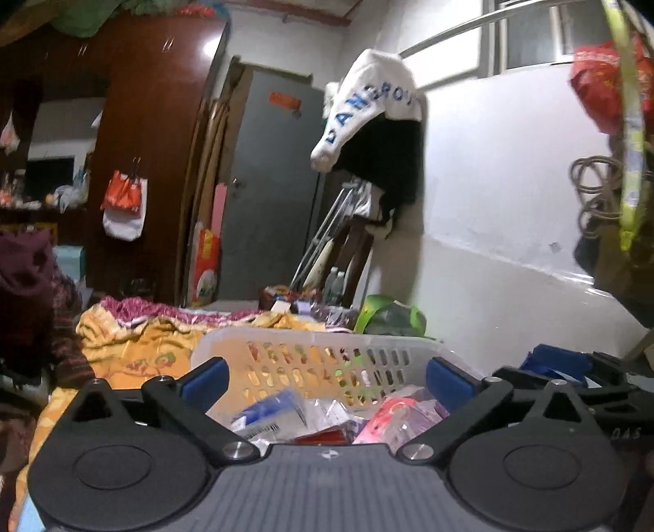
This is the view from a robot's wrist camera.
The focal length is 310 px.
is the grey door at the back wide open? No, the grey door looks shut.
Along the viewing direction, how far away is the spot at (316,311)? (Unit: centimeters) ~142.8 cm.
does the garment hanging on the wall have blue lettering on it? yes, blue letters on white
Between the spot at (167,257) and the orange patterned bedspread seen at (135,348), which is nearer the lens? The orange patterned bedspread seen at (135,348).
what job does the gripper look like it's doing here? handling a basket of packaged items
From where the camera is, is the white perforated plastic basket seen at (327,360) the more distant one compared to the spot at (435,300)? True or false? False.
